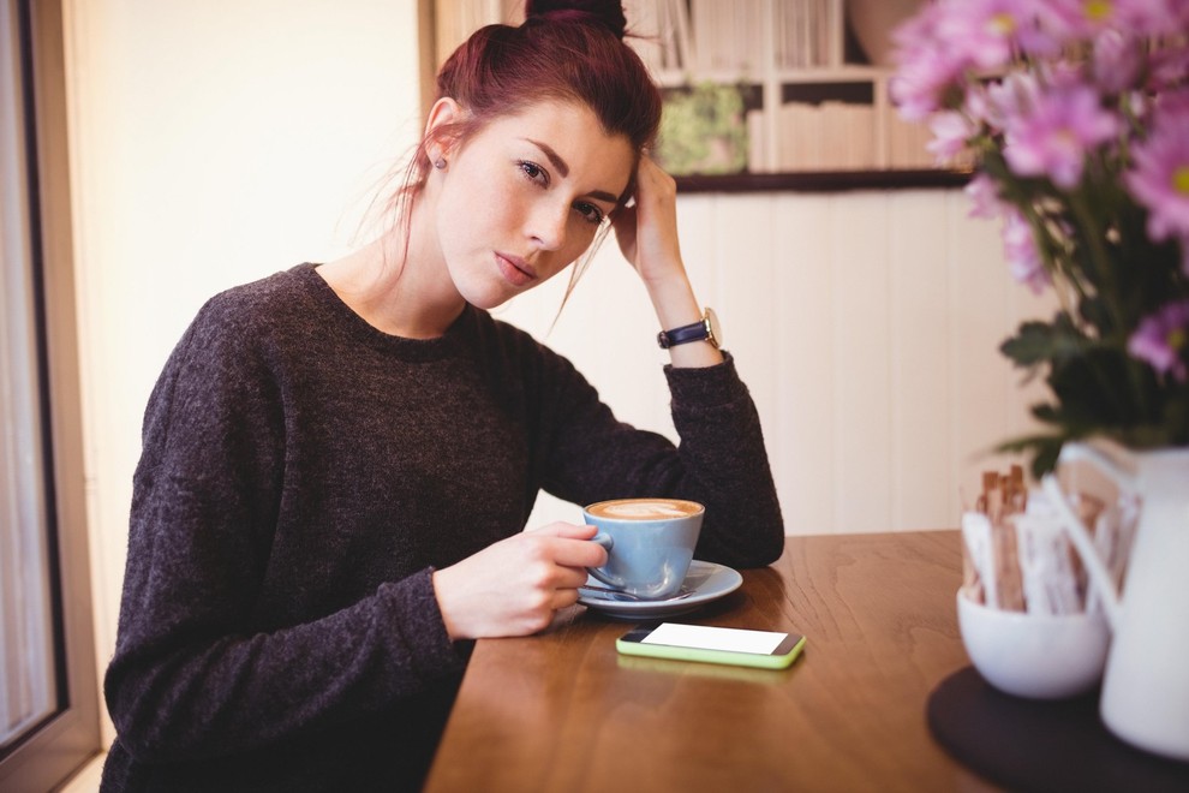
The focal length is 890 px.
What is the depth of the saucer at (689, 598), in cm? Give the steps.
Edges: (582, 605), (742, 576)
Actual span across the view ≈ 14.4 cm
Span in pixels = √((742 − 582)² + (605 − 576)²) = 163 px
Depth = focal length × actual span ÷ span in pixels = 890 × 14.4 ÷ 163 = 78.6 cm
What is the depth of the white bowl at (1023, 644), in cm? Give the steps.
Edges: (958, 628), (1106, 658)
Actual span across the view ≈ 9.1 cm
Span in pixels = √((1106 − 958)² + (658 − 628)²) = 151 px
Depth = focal length × actual span ÷ span in pixels = 890 × 9.1 ÷ 151 = 53.6 cm
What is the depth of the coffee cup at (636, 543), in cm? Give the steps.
Edges: (584, 520), (703, 520)
Actual span across the view ≈ 10.6 cm
Span in pixels = 703 − 584 = 119 px
Depth = focal length × actual span ÷ span in pixels = 890 × 10.6 ÷ 119 = 79.3 cm
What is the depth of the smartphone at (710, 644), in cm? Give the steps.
Edges: (619, 638), (800, 654)
Actual span across the view ≈ 14.0 cm
Span in pixels = √((800 − 619)² + (654 − 638)²) = 182 px
Depth = focal length × actual span ÷ span in pixels = 890 × 14.0 ÷ 182 = 68.5 cm
